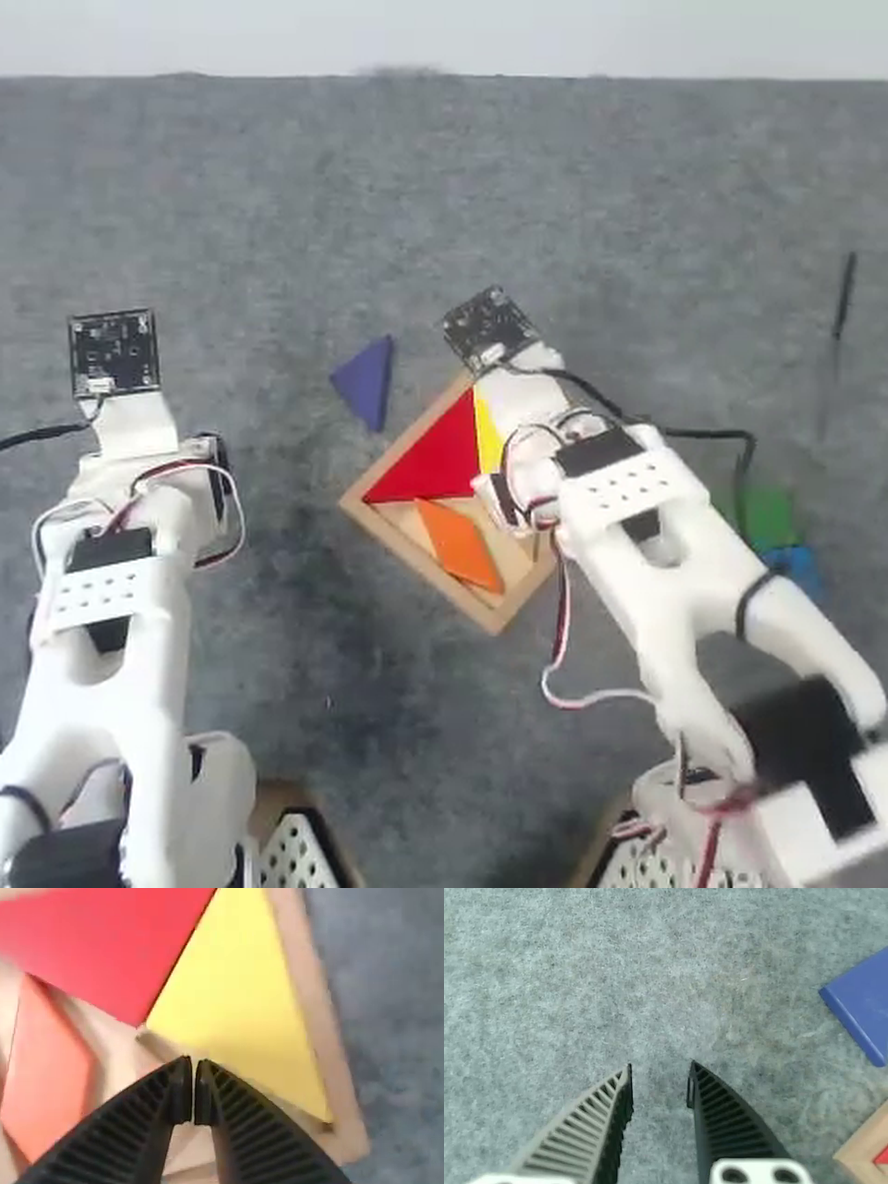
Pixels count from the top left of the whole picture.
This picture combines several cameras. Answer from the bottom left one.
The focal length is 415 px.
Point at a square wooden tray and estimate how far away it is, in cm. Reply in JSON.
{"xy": [309, 968], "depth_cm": 13.7}
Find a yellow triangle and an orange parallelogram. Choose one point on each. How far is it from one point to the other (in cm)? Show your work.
Yellow triangle: pixel (237, 1005), depth: about 13.5 cm
Orange parallelogram: pixel (48, 1073), depth: about 13.2 cm
Difference in the image plane: about 6.4 cm
Depth difference = 13.5 - 13.2 = 0.3 cm
Straight-line distance = sqrt(difference in the image plane^2 + depth difference^2) = sqrt(6.4^2 + 0.3^2) = 6.4 cm
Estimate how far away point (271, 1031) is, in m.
0.14
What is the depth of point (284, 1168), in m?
0.09
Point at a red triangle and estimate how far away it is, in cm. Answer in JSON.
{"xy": [90, 934], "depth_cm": 12.9}
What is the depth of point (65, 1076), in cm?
13.2
